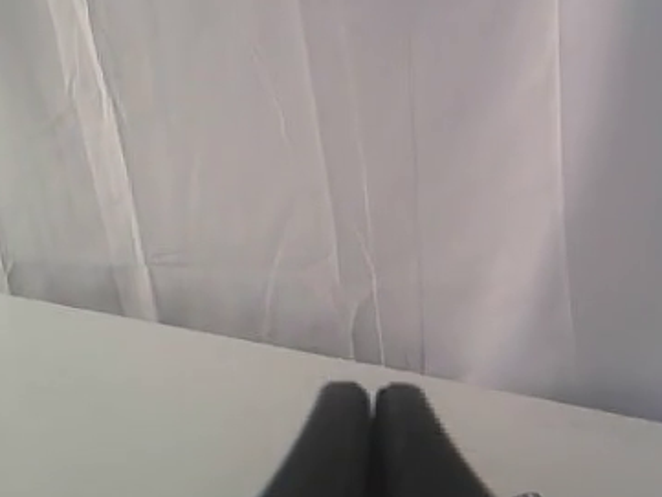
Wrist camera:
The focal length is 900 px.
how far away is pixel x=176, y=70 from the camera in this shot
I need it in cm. Around 89.6 cm.
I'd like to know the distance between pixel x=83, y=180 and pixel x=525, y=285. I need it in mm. That's roughly 516 mm.
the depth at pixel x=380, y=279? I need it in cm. It's roughly 89.8 cm from the lens.
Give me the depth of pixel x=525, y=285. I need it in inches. Estimated at 32.4 in.
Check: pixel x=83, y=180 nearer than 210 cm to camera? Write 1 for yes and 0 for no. 1
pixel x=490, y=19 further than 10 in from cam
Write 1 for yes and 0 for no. 1
